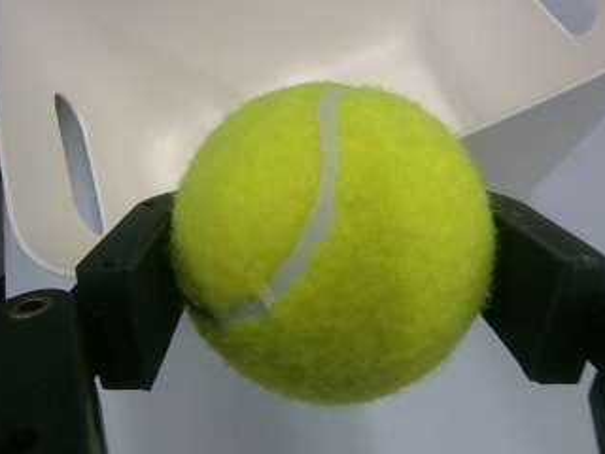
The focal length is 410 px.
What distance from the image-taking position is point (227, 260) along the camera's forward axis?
0.244ft

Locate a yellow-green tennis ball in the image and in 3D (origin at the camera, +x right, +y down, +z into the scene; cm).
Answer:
(331, 243), at (0.5, 0.3, 6.9)

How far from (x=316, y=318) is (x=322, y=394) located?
18 mm

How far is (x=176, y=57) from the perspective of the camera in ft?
0.896

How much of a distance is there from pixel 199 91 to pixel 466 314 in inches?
10.67

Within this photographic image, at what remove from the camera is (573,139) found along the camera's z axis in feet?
0.615

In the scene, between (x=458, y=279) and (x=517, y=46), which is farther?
(x=517, y=46)

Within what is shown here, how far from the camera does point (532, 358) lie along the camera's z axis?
0.079 m

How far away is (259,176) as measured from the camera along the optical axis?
73 mm

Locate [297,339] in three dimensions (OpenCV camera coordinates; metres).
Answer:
(-0.001, 0.020, 0.073)

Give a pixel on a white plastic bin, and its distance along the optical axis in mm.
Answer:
(208, 57), 282 mm

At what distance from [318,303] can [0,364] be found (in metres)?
0.048

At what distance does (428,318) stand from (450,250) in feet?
0.042

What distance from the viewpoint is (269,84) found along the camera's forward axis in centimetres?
31.1

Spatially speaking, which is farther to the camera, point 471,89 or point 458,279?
point 471,89

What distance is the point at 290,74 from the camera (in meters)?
0.311

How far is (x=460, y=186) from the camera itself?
7.7 centimetres

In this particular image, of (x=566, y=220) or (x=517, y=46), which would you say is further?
(x=566, y=220)

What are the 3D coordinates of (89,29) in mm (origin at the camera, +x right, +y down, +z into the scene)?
(-121, -112, 230)
